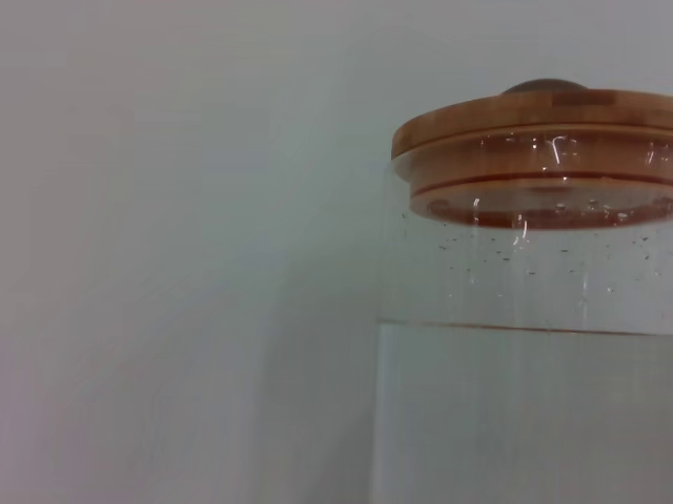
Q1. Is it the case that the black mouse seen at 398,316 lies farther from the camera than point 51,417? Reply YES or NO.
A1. This image doesn't seem to have a black mouse in it.

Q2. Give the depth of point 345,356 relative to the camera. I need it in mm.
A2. Seen from the camera, point 345,356 lies at a depth of 369 millimetres.

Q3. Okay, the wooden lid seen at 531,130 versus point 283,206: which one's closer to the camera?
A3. Of the two, the wooden lid seen at 531,130 and point 283,206, the one nearest the camera is the wooden lid seen at 531,130.

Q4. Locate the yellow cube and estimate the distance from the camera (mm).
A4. The camera can't see the yellow cube from here.

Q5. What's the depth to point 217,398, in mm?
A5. Along the camera's viewing axis, point 217,398 is 366 millimetres out.

